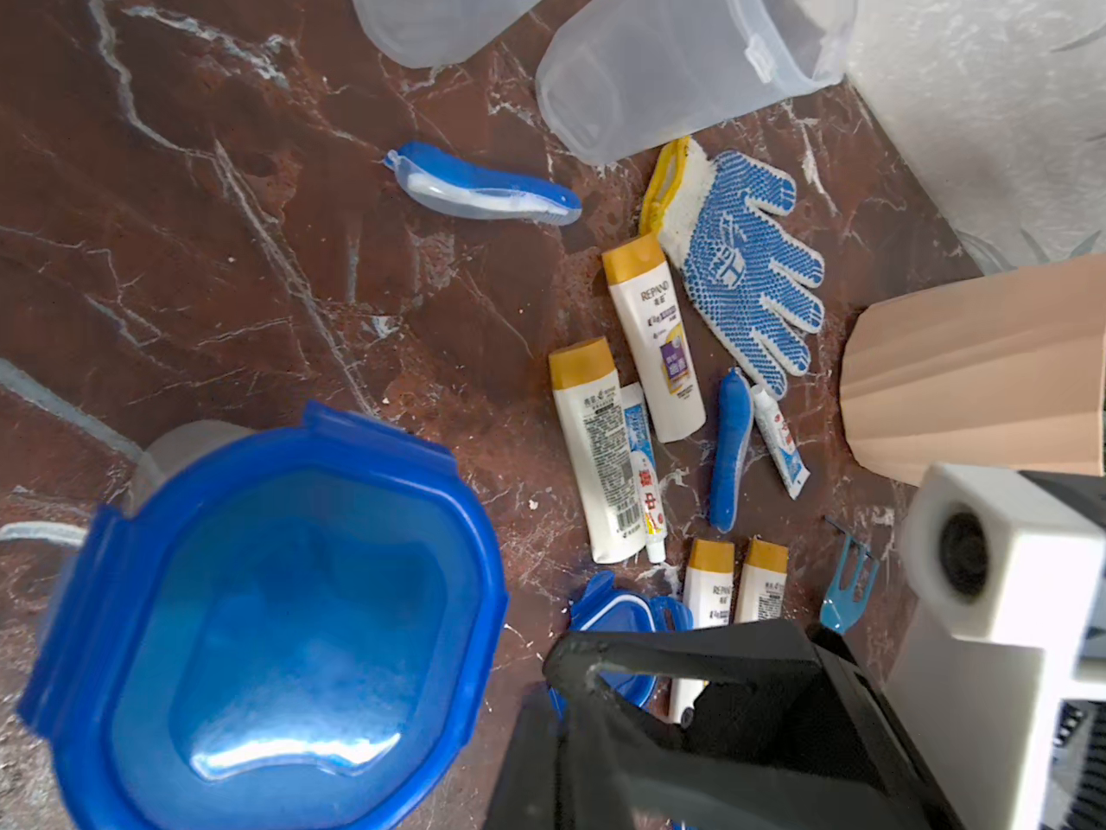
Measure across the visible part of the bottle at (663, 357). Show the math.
Physical span: about 11.8 cm
Edges: (627, 243), (688, 435)
Span in the image = sqrt((688 - 627)^2 + (435 - 243)^2) = 201 px
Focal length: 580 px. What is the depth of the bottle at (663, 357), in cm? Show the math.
Depth = focal length * physical span / span in the image = 580 * 11.8 / 201 = 34.0 cm
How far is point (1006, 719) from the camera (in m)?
0.130
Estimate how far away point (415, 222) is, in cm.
27.9
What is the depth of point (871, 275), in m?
0.565
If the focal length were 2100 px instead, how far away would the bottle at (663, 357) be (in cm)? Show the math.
Depth = focal length * physical span / span in the image = 2100 * 11.8 / 201 = 123.3 cm
